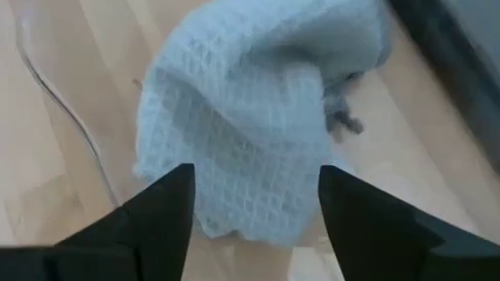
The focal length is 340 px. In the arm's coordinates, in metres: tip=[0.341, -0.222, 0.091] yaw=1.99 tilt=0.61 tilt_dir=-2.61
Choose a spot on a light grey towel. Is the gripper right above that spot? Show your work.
Light grey towel: pixel (255, 33)
Where the gripper would land: (259, 195)
Error right in the picture ≈ -0.001 m
Error up in the picture ≈ 0.063 m
Picture right, in the arm's axes = (cos(yaw), sin(yaw)) = (cos(1.99), sin(1.99)) = (-0.407, 0.913)
Picture up, in the arm's axes = (-sin(yaw), cos(yaw)) = (-0.913, -0.407)
Move = error right × picture right + error up × picture up = -0.001 × (-0.407, 0.913) + 0.063 × (-0.913, -0.407) = (-0.057, -0.027) m
New position = tip + move = (0.341, -0.222) + (-0.057, -0.027) = (0.284, -0.249) m
Distance to move = √((-0.057)² + (-0.027)²) = 0.063 m
Lined up (within 0.02 m)? 0.063 ≥ 0.02, so no
